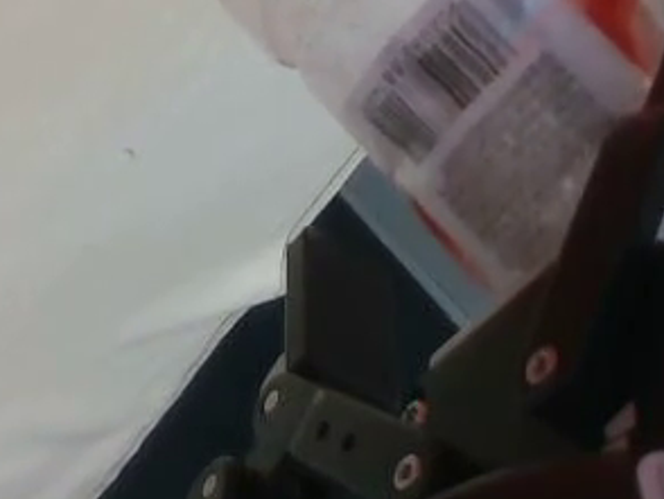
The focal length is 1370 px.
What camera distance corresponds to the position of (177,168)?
585 mm

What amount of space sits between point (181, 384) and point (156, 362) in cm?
13.1

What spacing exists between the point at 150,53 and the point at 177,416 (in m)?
0.631

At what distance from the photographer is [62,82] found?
437mm

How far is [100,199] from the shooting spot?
21.56 inches

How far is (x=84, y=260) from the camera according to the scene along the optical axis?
1.956 feet

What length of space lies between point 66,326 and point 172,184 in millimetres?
105

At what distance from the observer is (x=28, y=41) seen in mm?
398

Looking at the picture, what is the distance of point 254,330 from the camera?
3.253 feet

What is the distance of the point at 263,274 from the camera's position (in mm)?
863

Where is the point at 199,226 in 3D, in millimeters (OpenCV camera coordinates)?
(-66, -11, 683)

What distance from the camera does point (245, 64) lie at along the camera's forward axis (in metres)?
0.544

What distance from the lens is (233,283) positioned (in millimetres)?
830

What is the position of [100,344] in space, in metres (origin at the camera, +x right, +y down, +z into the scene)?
(-0.123, 0.051, 0.729)

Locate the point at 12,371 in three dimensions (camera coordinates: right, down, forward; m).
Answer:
(-0.152, 0.058, 0.653)

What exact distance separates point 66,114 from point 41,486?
513 mm
